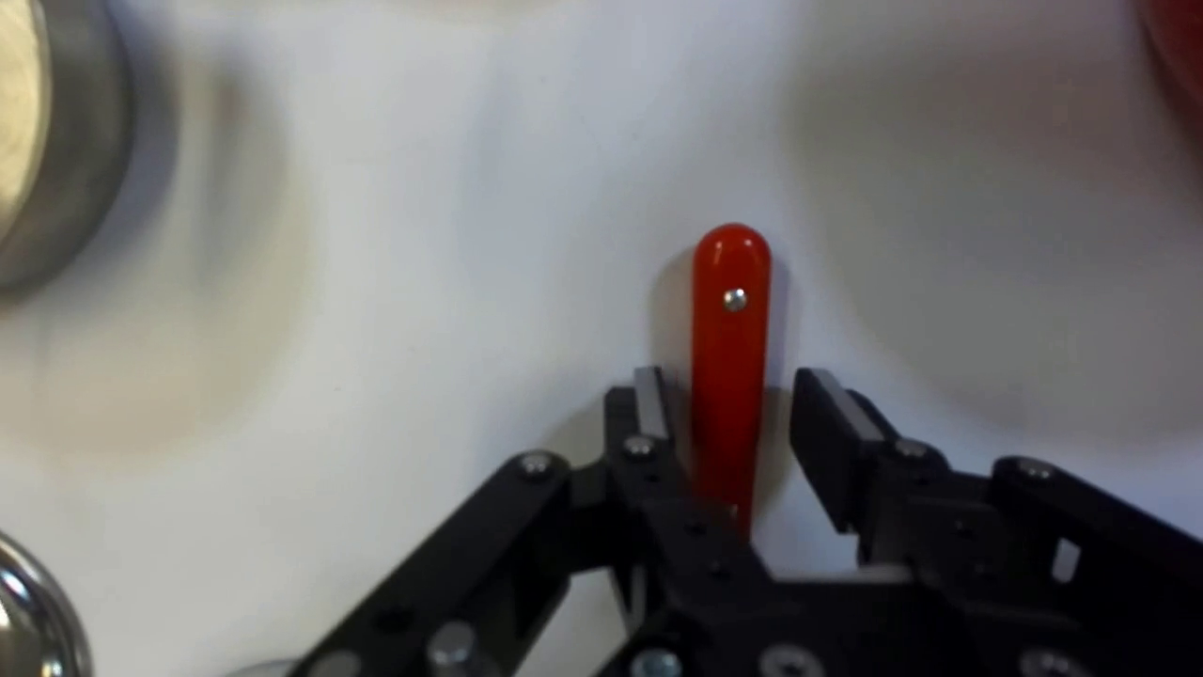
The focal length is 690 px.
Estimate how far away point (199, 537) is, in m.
0.176
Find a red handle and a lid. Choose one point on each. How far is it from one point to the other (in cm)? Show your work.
Red handle: at (733, 257), depth ≈ 15.5 cm
Lid: at (43, 645), depth ≈ 17.6 cm
Difference in the image plane ≈ 19.7 cm
Depth difference = 17.6 − 15.5 = 2.1 cm
Total distance = √(difference in the image plane² + depth difference²) = √(19.7² + 2.1²) = 19.8 cm
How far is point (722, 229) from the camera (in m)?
0.157
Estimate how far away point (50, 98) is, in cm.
12.5
